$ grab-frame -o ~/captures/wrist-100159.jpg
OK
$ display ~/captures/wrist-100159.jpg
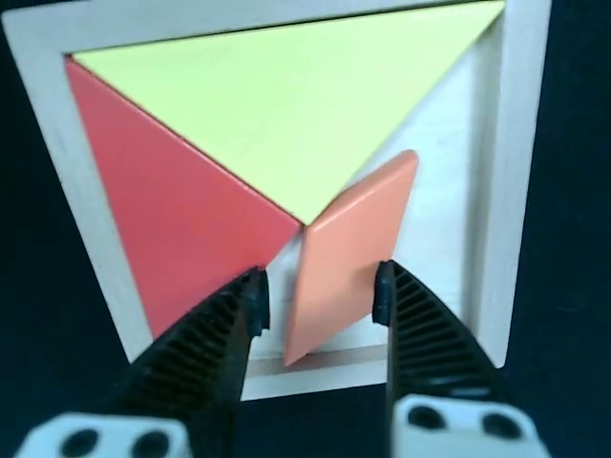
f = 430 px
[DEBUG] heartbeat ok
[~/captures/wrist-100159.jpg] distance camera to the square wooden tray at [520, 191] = 0.128 m
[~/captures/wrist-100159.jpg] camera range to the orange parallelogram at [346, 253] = 0.134 m
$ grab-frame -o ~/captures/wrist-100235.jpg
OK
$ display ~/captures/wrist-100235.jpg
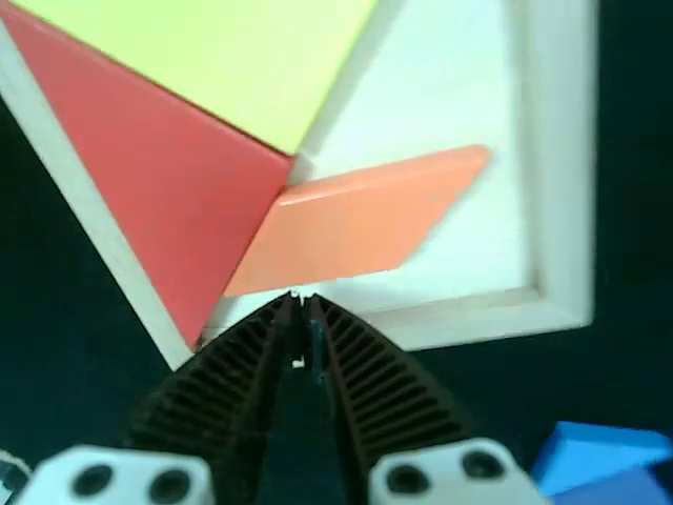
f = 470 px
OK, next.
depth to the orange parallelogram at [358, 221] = 0.125 m
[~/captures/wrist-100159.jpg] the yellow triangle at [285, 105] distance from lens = 0.113 m
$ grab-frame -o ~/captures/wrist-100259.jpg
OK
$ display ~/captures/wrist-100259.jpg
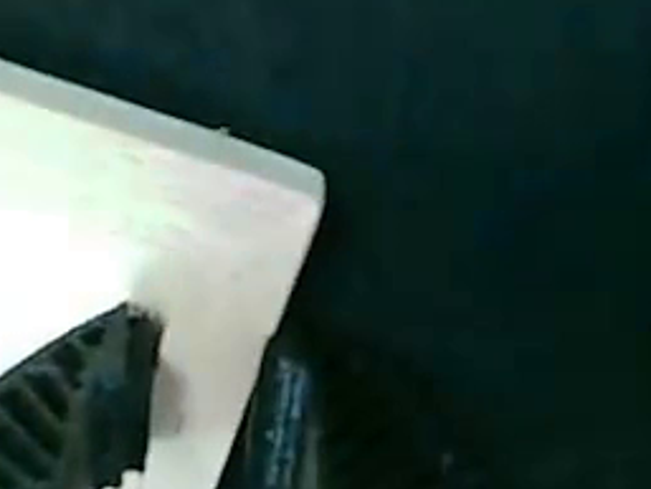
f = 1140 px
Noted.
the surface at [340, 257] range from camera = 0.119 m
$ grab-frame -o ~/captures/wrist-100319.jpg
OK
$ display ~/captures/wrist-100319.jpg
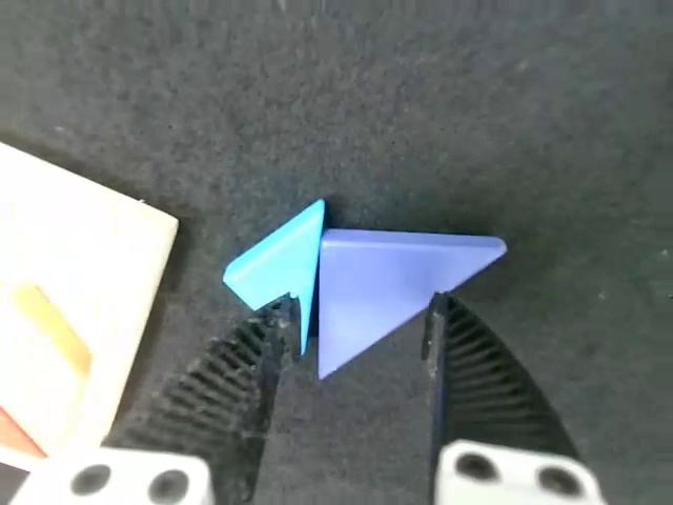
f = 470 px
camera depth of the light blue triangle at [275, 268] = 0.128 m
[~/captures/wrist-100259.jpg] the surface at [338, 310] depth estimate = 0.122 m
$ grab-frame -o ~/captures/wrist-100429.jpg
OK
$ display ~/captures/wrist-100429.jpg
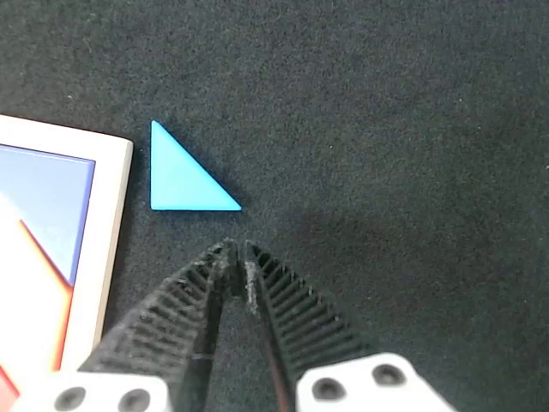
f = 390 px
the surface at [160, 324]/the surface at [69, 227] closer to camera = The surface at [160, 324]
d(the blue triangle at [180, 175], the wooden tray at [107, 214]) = 0.032 m
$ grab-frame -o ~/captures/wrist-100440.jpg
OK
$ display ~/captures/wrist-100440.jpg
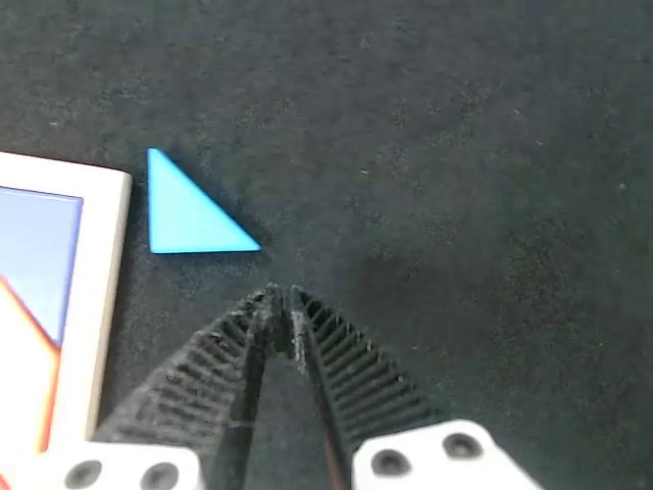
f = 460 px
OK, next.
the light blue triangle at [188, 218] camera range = 0.152 m
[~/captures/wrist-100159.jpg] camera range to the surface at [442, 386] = 0.083 m
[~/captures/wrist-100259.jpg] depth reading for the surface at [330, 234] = 0.118 m
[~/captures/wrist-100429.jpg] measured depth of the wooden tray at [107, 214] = 0.152 m
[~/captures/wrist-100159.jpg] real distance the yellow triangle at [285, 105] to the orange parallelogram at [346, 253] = 0.049 m
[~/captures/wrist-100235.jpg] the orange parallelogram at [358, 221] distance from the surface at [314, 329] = 0.030 m
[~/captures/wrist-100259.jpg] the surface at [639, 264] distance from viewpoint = 0.118 m
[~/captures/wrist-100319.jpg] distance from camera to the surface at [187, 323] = 0.148 m
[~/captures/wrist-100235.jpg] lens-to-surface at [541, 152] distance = 0.113 m
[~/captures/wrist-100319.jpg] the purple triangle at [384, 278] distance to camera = 0.128 m
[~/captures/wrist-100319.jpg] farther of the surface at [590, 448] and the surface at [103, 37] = The surface at [590, 448]
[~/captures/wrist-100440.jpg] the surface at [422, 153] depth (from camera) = 0.164 m
